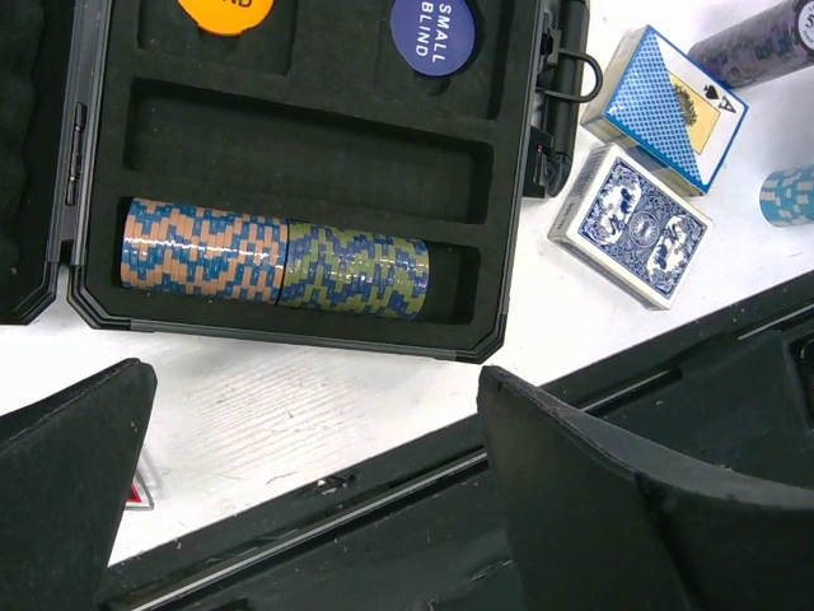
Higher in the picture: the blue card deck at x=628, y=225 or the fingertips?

The blue card deck at x=628, y=225 is higher in the picture.

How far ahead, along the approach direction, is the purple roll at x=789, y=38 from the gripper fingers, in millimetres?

228 millimetres along the approach axis.

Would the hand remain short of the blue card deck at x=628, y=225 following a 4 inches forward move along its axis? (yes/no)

Yes.

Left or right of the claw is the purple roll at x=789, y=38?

It's right for the purple roll at x=789, y=38.

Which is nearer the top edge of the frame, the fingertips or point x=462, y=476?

The fingertips are nearer the top of the frame than point x=462, y=476.

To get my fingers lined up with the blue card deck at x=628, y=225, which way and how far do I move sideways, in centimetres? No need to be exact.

19 centimetres right, roughly.

